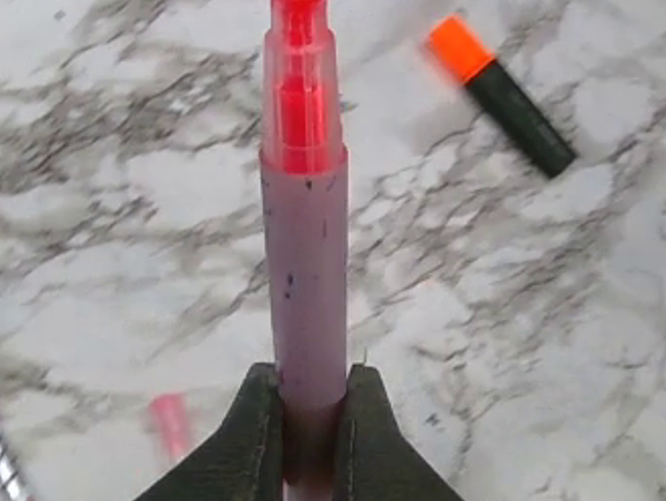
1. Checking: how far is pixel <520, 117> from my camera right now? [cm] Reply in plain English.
It's roughly 44.7 cm from the lens.
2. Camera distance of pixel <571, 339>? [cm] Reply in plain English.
42.2 cm.
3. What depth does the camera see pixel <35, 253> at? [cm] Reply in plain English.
35.0 cm from the camera.
